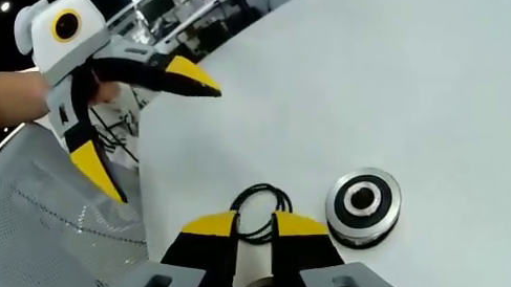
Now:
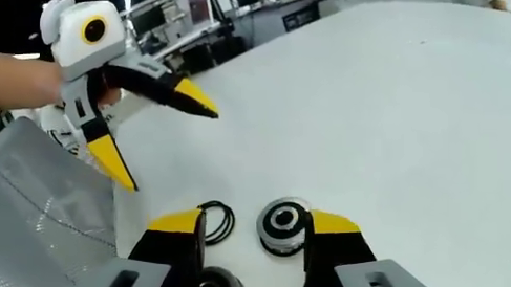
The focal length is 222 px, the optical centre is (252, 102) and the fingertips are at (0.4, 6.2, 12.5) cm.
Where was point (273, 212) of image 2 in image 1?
[346, 190]
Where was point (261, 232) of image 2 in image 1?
[332, 219]
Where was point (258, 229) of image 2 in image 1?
[328, 216]
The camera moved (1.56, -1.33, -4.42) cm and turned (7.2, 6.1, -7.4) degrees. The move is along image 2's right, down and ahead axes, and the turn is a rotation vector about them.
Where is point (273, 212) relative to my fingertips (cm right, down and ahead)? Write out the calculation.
Match in image 1: (346, 190)
Lens distortion: too large to triangulate
Depth: about 14.6 cm
Right of the camera: about 1.5 cm
Down from the camera: about 8.0 cm
Offset = (right, down, depth) - fingertips = (1.5, 8.0, 14.6) - (0.4, 6.2, 12.5) = (1.1, 1.8, 2.1) cm
Between the fingers? no
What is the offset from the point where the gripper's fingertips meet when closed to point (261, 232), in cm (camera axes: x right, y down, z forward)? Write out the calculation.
Match in image 1: (332, 219)
Lens distortion: too large to triangulate
Depth: about 13.6 cm
Right of the camera: about 0.6 cm
Down from the camera: about 9.1 cm
Offset = (right, down, depth) - fingertips = (0.6, 9.1, 13.6) - (0.4, 6.2, 12.5) = (0.2, 2.9, 1.1) cm
Between the fingers? no
